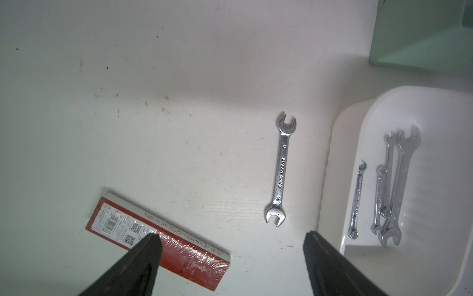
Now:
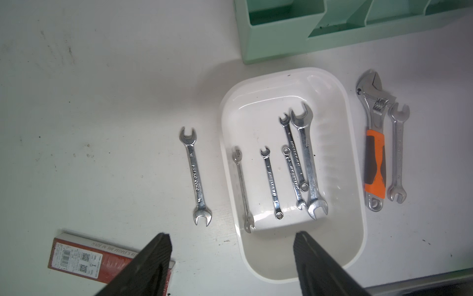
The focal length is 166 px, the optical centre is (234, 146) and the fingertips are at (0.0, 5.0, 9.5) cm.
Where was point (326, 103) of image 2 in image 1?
[439, 134]
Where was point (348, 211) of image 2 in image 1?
[425, 248]
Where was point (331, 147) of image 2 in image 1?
[425, 180]
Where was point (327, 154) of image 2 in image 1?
[419, 186]
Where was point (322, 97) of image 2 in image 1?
[439, 126]
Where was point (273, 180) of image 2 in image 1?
[360, 198]
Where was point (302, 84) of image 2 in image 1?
[425, 106]
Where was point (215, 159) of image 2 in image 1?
[306, 158]
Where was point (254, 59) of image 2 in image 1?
[387, 64]
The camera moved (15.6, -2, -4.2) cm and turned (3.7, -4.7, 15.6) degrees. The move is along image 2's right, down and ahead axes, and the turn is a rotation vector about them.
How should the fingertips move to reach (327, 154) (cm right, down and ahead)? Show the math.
In image 1: (419, 186)
Lens distortion: small
Without the rotation = (419, 186) rotated by (-3.7, 4.7, -15.6) degrees = (461, 143)
Parallax in x = 461 - 327 = 134 px
Pixels from centre = 461 - 234 = 227 px
Depth = (focal length * move right - pixels from centre * move ahead) / parallax = (166 * 15.6 - 227 * (-4.2)) / 134 = (2589.6 - (-953.4)) / 134 = 3543 / 134 = 26.4 cm
Right of the camera = (x - centre x) * depth / focal length = (327 - 234) * 26.4 / 166 = 14.8 cm
Down from the camera = (y - centre y) * depth / focal length = (154 - 146) * 26.4 / 166 = 1.3 cm
Offset = (right, down, depth) - fingertips = (14.8, 1.3, 26.4) - (0.0, 5.0, 9.5) = (14.8, -3.7, 16.9) cm
Between the fingers? no
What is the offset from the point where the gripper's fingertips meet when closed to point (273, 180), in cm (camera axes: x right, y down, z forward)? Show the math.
In image 1: (360, 198)
Lens distortion: small
Without the rotation = (360, 198) rotated by (-3.7, 4.7, -15.6) degrees = (397, 173)
Parallax in x = 397 - 273 = 124 px
Pixels from centre = 397 - 234 = 163 px
Depth = (focal length * move right - pixels from centre * move ahead) / parallax = (166 * 15.6 - 163 * (-4.2)) / 124 = (2589.6 - (-684.6)) / 124 = 3274.2 / 124 = 26.4 cm
Right of the camera: about 6.3 cm
Down from the camera: about 5.1 cm
Offset = (right, down, depth) - fingertips = (6.3, 5.1, 26.4) - (0.0, 5.0, 9.5) = (6.3, 0.1, 16.9) cm
Between the fingers? no
